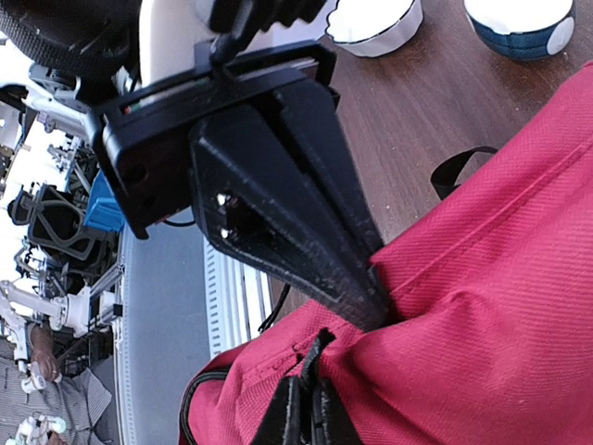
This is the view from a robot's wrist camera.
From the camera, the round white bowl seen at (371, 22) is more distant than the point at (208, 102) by 10 inches.
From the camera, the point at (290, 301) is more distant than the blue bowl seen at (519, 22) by 6 inches.
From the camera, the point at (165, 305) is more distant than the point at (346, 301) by 17 inches.
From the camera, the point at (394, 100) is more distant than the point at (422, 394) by 10 inches.
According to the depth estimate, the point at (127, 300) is 26 inches from the camera.
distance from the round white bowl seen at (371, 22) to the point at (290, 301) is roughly 14 inches
